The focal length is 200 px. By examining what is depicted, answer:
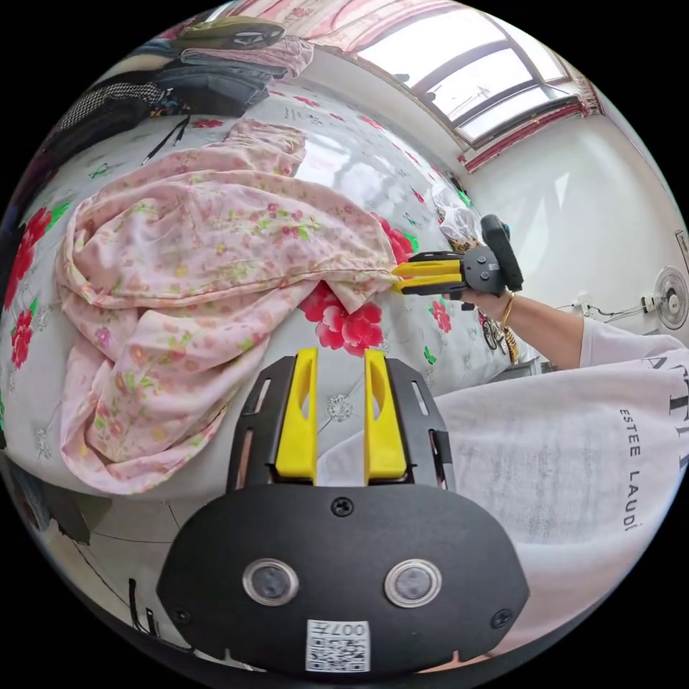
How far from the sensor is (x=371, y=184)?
17.19 inches

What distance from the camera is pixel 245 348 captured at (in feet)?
0.587

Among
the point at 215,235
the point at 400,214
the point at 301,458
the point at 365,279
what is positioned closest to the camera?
the point at 301,458

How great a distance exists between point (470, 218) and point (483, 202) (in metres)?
1.435

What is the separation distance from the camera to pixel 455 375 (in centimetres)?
39.5

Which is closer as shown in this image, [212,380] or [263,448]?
[263,448]

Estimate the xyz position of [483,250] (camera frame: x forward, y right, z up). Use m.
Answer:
(0.233, 0.200, 0.144)

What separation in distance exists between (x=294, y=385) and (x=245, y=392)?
4.53 inches

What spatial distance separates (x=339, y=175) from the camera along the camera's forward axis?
0.370 meters

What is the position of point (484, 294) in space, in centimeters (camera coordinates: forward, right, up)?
(25.6, 20.8, 8.3)

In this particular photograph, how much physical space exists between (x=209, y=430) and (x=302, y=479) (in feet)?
0.451

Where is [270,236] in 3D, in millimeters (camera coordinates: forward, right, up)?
(207, -88, 133)

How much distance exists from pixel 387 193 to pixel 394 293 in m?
0.368

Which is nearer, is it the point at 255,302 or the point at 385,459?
the point at 385,459

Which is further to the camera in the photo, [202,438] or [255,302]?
[255,302]

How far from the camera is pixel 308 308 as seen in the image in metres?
0.245

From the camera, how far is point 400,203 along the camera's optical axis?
0.490m

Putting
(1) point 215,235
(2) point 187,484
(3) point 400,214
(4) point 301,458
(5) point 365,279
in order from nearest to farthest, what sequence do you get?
(4) point 301,458, (2) point 187,484, (1) point 215,235, (5) point 365,279, (3) point 400,214

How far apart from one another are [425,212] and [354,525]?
806 mm

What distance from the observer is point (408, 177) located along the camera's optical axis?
652mm

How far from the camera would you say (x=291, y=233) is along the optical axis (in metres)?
0.219

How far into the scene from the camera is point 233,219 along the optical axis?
18.5cm

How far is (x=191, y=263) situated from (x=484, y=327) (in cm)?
76.3
